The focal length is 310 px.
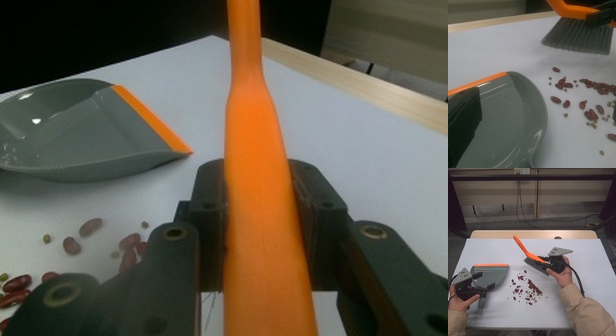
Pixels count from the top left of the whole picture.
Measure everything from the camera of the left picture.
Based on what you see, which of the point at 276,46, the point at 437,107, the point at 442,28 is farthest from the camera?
the point at 442,28

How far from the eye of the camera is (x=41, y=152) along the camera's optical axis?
0.284 metres

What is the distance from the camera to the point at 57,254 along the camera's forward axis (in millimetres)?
197

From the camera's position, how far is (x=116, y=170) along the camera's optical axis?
23.9 cm

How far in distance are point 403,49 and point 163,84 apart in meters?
1.193

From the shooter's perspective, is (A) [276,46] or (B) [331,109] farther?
(A) [276,46]

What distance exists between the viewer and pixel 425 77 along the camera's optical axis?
3.867 ft

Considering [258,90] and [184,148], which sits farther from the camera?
[184,148]

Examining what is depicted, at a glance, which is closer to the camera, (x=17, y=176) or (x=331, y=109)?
(x=17, y=176)

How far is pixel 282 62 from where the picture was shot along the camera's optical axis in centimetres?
45.5

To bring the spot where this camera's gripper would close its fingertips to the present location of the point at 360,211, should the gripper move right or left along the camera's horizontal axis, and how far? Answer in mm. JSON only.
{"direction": "right", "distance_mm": 84}

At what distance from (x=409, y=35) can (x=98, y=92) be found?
1248 mm

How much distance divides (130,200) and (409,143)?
23.7 cm

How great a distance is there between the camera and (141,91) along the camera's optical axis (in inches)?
14.65

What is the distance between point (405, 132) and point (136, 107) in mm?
268

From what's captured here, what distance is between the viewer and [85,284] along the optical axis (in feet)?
0.195

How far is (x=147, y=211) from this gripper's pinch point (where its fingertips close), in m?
0.128

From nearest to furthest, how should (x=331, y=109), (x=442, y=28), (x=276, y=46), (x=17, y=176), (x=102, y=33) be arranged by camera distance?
(x=17, y=176) → (x=331, y=109) → (x=276, y=46) → (x=102, y=33) → (x=442, y=28)

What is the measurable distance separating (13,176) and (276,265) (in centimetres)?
27.0

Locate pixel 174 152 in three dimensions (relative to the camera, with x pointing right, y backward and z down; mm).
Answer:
(-41, -254, -13)

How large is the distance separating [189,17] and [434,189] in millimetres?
823

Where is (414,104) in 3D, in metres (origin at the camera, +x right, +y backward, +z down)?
(0.219, -0.343, -0.073)

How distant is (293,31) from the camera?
3.544ft

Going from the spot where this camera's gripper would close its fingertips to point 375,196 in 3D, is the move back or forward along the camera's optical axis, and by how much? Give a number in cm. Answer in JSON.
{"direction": "forward", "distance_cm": 10.4}

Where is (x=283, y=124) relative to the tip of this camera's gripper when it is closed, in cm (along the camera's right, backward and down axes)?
(4.8, -18.3, -4.8)

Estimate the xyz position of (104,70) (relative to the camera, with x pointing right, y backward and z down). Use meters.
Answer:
(-0.169, -0.430, -0.138)

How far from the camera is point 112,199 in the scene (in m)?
0.232
